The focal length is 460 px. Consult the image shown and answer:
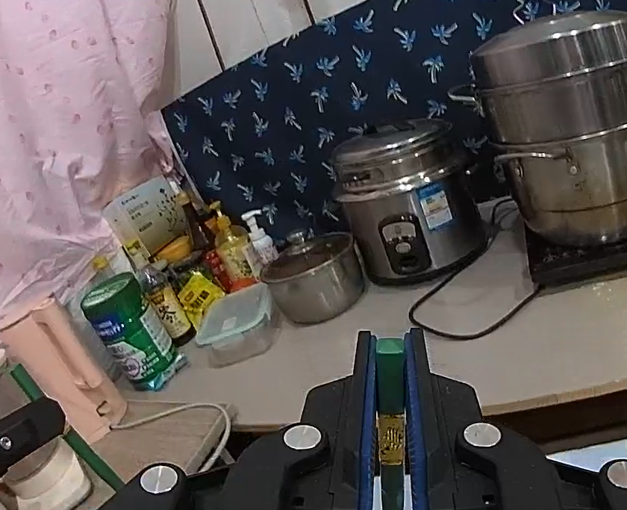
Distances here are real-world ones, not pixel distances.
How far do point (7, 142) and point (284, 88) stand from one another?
0.641m

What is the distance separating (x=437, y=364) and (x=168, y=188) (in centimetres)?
90.0

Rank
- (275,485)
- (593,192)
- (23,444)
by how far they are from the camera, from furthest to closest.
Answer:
1. (593,192)
2. (23,444)
3. (275,485)

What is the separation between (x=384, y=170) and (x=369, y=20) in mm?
383

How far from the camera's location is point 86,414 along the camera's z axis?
26.71 inches

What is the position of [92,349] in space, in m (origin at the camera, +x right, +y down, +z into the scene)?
(-0.458, 0.194, 0.858)

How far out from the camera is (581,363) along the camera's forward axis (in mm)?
464

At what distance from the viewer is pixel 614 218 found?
54.7 cm

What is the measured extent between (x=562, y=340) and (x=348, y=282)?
0.414 m

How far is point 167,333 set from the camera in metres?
0.975

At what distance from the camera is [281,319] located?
92.0 cm

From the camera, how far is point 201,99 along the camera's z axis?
112.8cm

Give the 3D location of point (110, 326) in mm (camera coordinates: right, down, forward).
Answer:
(-378, 133, 793)

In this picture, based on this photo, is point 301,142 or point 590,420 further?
point 301,142

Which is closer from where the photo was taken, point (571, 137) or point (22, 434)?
point (22, 434)

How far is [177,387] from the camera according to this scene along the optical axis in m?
0.825

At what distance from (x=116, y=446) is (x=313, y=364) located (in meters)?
0.356

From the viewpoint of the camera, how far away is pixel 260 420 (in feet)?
2.108

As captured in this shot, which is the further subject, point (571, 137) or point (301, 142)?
point (301, 142)

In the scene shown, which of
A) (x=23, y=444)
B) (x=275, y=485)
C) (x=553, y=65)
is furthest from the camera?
(x=553, y=65)

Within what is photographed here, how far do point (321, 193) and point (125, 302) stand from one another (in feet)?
1.869

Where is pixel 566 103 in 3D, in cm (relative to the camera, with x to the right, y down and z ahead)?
(31.9, -19.4, 50.4)

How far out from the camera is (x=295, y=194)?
1200 mm
